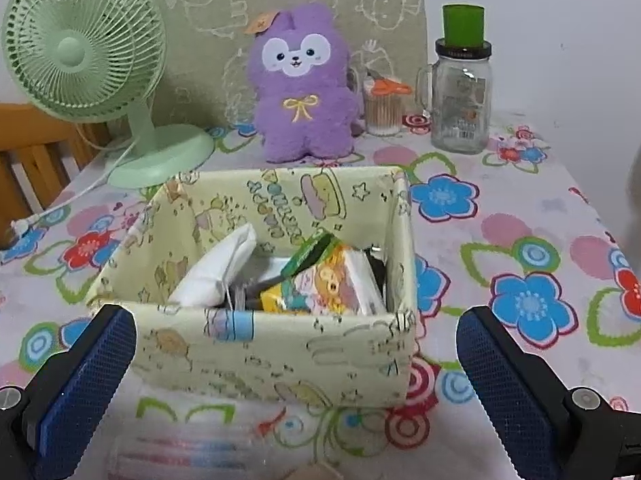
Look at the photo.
If the purple plush toy located at column 307, row 110 were slid straight toward the green fan located at column 85, row 34, would it move left or right across the image?

left

In Hebrew reading order, which of the purple plush toy located at column 307, row 110 or the green fan located at column 85, row 34 would be read last?

the green fan

